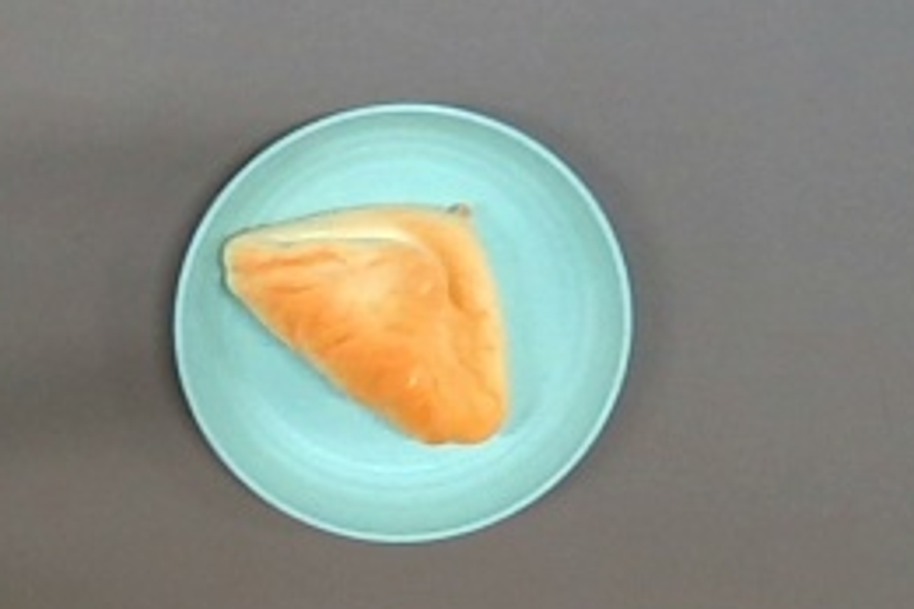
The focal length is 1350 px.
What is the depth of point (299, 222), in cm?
58.9
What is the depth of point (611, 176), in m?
0.595
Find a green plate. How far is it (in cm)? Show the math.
Position in the image: (316, 456)
Edge pixels: (176, 323), (628, 323)
Apparent size = 628 - 176 = 452 px
Physical size ≈ 19.9 cm
Distance from the camera = focal length * physical size / apparent size = 1350 * 19.9 / 452 = 59.4 cm
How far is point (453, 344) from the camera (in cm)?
58.1
